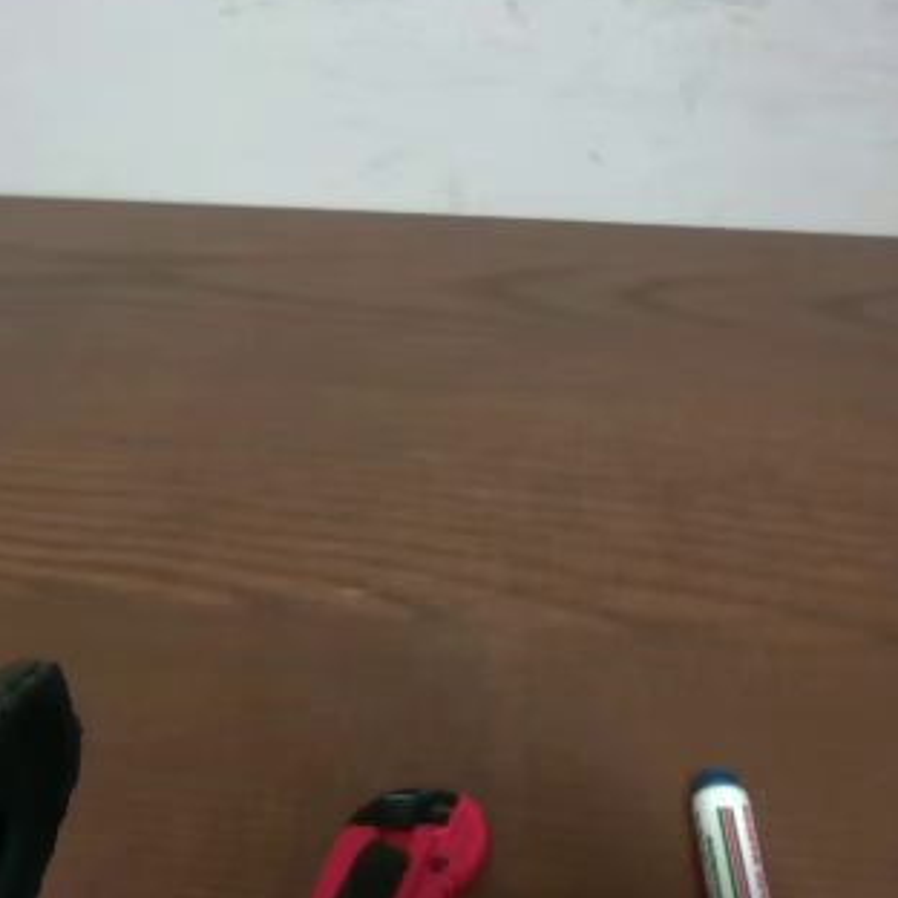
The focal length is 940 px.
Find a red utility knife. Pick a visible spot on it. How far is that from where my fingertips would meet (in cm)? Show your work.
Where the fingertips would meet: at (494, 718), depth ≈ 9.5 cm
Red utility knife: at (410, 856), depth ≈ 24.0 cm
Ahead = object depth - fingertip depth = 24.0 - 9.5 = 14.5 cm
Right of the fingertips ≈ -2.3 cm
Down from the fingertips ≈ 8.7 cm
Straight-line distance = √(ahead² + right² + down²) = √(14.5² + (-2.3)² + 8.7²) = 17.1 cm
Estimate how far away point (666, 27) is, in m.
0.528
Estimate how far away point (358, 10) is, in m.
0.535
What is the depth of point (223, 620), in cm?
32.0
